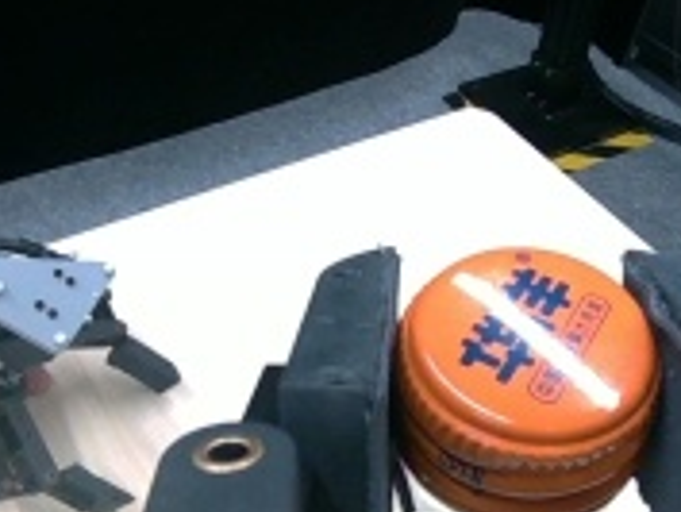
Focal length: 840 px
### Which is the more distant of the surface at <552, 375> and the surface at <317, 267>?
The surface at <317, 267>

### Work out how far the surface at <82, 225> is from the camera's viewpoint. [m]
1.41m

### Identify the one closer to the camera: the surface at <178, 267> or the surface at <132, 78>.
The surface at <178, 267>

